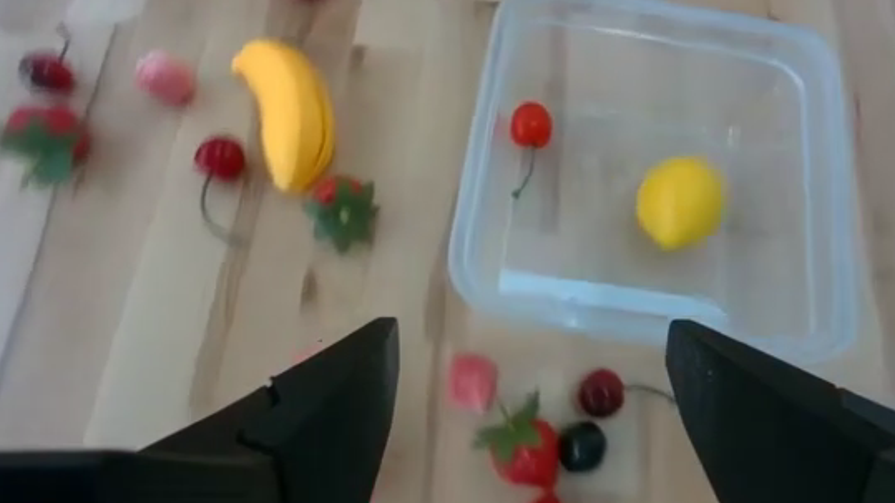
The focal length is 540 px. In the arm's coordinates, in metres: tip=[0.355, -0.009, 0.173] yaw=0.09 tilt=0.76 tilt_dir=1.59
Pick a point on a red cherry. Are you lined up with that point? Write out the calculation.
Red cherry: pixel (528, 123)
Going straight down, the gripper lands at: (487, 423)
Offset right in the picture ≈ 0.022 m
Offset up in the picture ≈ 0.152 m
Picture right, in the arm's axes = (cos(yaw), sin(yaw)) = (cos(0.09), sin(0.09)) = (0.996, 0.090)
Picture up, in the arm's axes = (-sin(yaw), cos(yaw)) = (-0.090, 0.996)
Move = offset right × picture right + offset up × picture up = 0.022 × (0.996, 0.090) + 0.152 × (-0.090, 0.996) = (0.008, 0.153) m
Target = tip + move = (0.355, -0.009) + (0.008, 0.153) = (0.363, 0.144) m
Distance to move = √(0.008² + 0.153²) = 0.153 m
Lined up (within 0.02 m)? 0.153 ≥ 0.02, so no
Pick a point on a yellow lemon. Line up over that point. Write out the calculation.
Yellow lemon: pixel (683, 201)
Going straight down, the gripper lands at: (487, 423)
Offset right in the picture ≈ 0.096 m
Offset up in the picture ≈ 0.102 m
Picture right, in the arm's axes = (cos(yaw), sin(yaw)) = (cos(0.09), sin(0.09)) = (0.996, 0.090)
Picture up, in the arm's axes = (-sin(yaw), cos(yaw)) = (-0.090, 0.996)
Move = offset right × picture right + offset up × picture up = 0.096 × (0.996, 0.090) + 0.102 × (-0.090, 0.996) = (0.086, 0.110) m
Target = tip + move = (0.355, -0.009) + (0.086, 0.110) = (0.441, 0.101) m
Distance to move = √(0.086² + 0.110²) = 0.140 m
Lined up already (within 0.02 m)? 0.140 ≥ 0.02, so no
